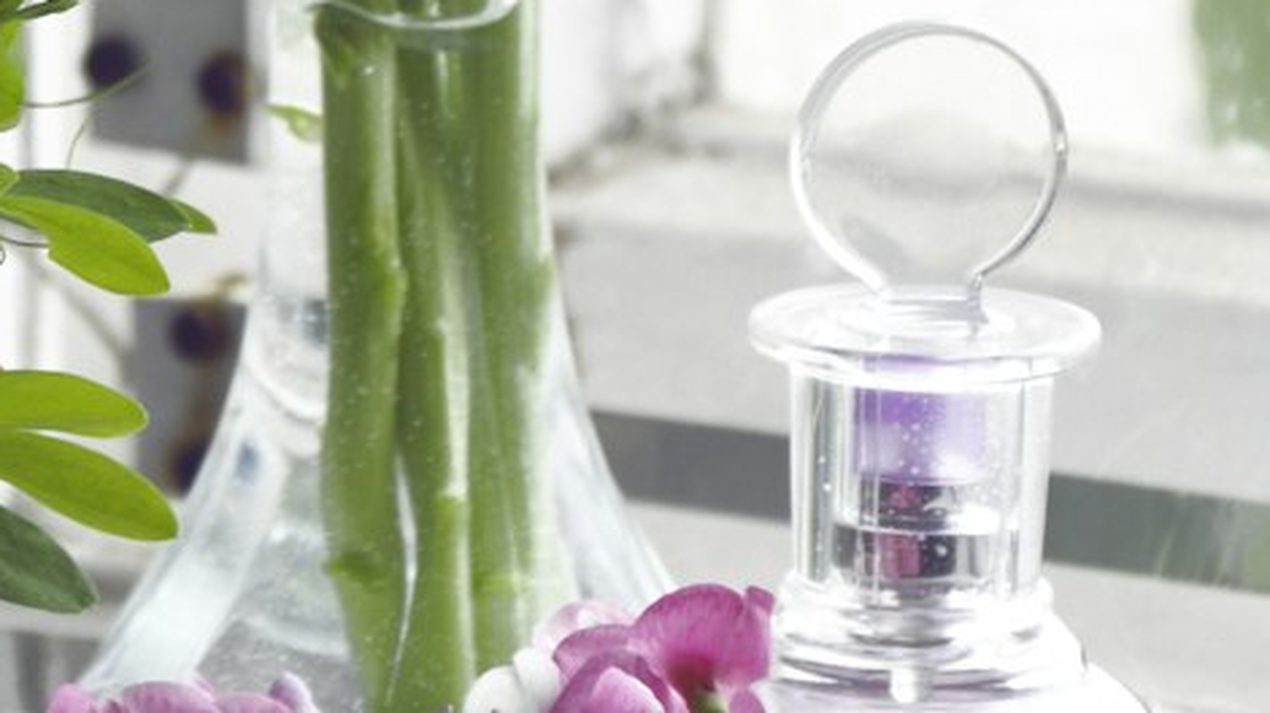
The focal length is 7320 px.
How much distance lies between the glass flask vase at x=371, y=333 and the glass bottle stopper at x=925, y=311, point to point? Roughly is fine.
7 centimetres
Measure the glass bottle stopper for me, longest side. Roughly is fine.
7 centimetres
